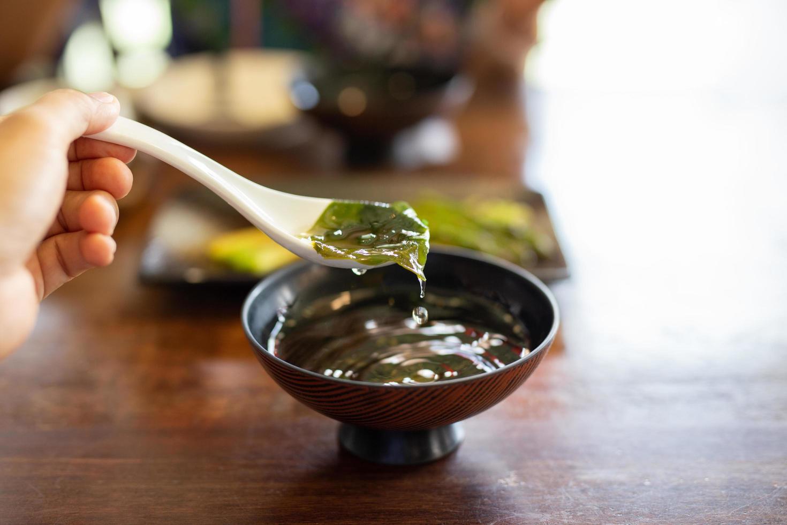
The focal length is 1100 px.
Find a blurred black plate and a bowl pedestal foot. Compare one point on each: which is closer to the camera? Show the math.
Blurred black plate: at (218, 218), depth ≈ 59.3 cm
Bowl pedestal foot: at (400, 443), depth ≈ 39.0 cm
Comparison: 39.0 < 59.3
Closer: bowl pedestal foot
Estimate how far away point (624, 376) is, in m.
0.445
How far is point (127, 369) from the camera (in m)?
0.450
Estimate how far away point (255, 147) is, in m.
0.730
